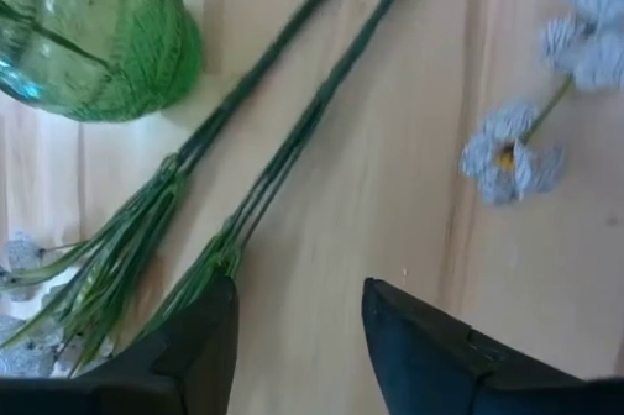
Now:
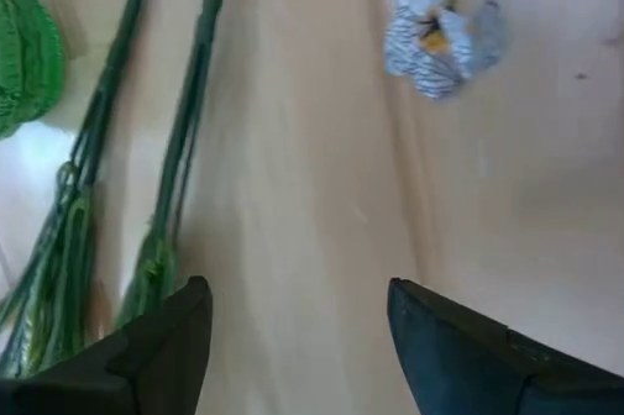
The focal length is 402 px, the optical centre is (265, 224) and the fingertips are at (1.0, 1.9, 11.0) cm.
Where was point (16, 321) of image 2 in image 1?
[84, 265]
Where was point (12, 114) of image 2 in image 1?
[152, 106]
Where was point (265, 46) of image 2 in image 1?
[369, 119]
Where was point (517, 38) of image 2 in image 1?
[569, 179]
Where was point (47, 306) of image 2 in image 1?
[114, 262]
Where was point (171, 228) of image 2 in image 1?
[245, 232]
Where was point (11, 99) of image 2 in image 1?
[157, 96]
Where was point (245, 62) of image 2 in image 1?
[349, 126]
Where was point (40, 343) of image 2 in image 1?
[97, 290]
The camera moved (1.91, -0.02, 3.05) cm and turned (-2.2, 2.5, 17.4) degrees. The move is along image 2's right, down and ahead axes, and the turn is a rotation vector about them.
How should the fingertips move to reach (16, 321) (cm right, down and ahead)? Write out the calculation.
Same point in image 1: (84, 265)
Lens distortion: small
Without the rotation = (84, 265) rotated by (2.2, -2.5, -17.4) degrees = (83, 306)
Shift in x = 83 - 16 = 67 px
Pixels from centre = 83 - 265 = -182 px
Depth = (focal length × move right - pixels from centre × move ahead) / shift = (402 × 1.91 - (-182) × 3.05) / 67 = (767.82 - (-555.1)) / 67 = 1322.92 / 67 = 19.7 cm
Right of the camera = (x - centre x) × depth / focal length = (16 - 265) × 19.7 / 402 = -12.2 cm
Down from the camera = (y - centre y) × depth / focal length = (321 - 224) × 19.7 / 402 = 4.8 cm
Offset = (right, down, depth) - fingertips = (-12.2, 4.8, 19.7) - (1.0, 1.9, 11.0) = (-13.2, 2.9, 8.7) cm
Between the fingers? no
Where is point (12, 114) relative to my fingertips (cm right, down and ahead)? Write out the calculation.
Same point in image 1: (152, 106)
Lens distortion: small
Without the rotation = (152, 106) rotated by (2.2, -2.5, -17.4) degrees = (98, 130)
Shift in x = 98 - 12 = 86 px
Pixels from centre = 98 - 265 = -167 px
Depth = (focal length × move right - pixels from centre × move ahead) / shift = (402 × 1.91 - (-167) × 3.05) / 86 = (767.82 - (-509.35)) / 86 = 1277.17 / 86 = 14.9 cm
Right of the camera ≈ -9.5 cm
Down from the camera ≈ -4.2 cm
Offset = (right, down, depth) - fingertips = (-9.5, -4.2, 14.9) - (1.0, 1.9, 11.0) = (-10.5, -6.1, 3.9) cm
Between the fingers? no
